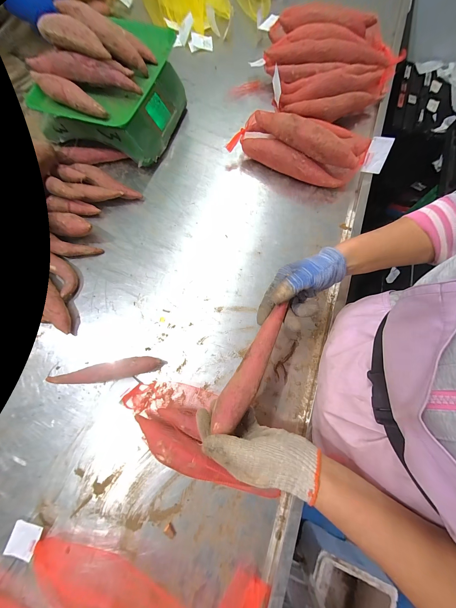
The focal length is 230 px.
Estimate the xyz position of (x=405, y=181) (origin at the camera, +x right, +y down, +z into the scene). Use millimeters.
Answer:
(834, -577, 1062)

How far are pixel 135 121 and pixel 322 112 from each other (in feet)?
1.28

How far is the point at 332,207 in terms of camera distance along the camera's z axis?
497 millimetres

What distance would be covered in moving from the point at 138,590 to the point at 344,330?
0.47 metres

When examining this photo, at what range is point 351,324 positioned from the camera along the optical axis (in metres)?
0.34

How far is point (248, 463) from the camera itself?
0.756 ft

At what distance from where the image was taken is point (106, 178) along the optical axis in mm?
466

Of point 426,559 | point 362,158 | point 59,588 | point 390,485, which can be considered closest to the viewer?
point 426,559

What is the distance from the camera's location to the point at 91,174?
46.1cm

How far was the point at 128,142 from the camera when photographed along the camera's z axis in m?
0.46

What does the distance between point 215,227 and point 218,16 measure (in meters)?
0.61

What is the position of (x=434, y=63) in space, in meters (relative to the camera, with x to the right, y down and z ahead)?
(0.850, -0.990, 0.931)

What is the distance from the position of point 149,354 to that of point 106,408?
11.1 centimetres

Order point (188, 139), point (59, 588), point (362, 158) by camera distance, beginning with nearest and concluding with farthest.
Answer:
point (59, 588), point (362, 158), point (188, 139)

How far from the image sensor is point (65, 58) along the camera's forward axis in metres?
0.39

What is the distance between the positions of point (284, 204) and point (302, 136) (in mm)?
123

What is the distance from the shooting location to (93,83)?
40.9cm

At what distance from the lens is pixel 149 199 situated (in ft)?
1.61

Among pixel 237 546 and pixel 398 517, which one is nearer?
pixel 398 517

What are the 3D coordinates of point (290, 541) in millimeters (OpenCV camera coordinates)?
(87, 333, 317)

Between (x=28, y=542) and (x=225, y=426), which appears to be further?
(x=28, y=542)

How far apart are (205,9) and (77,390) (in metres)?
0.95

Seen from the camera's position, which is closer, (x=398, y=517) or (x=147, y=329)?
(x=398, y=517)
